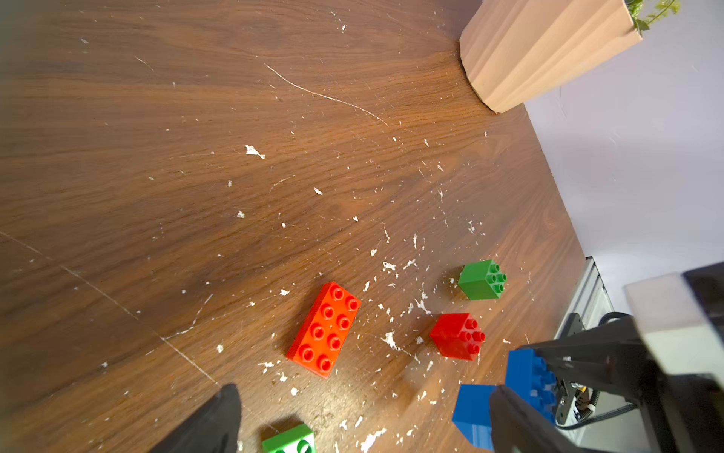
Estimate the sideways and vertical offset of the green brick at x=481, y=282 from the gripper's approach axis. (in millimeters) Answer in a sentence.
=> To center the green brick at x=481, y=282 on the tool axis, the gripper moves 138 mm to the right and 86 mm down.
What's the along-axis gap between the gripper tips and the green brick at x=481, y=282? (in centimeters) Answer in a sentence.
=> In the pointing direction, the distance still to close between the jaws and the green brick at x=481, y=282 is 18.0 cm.
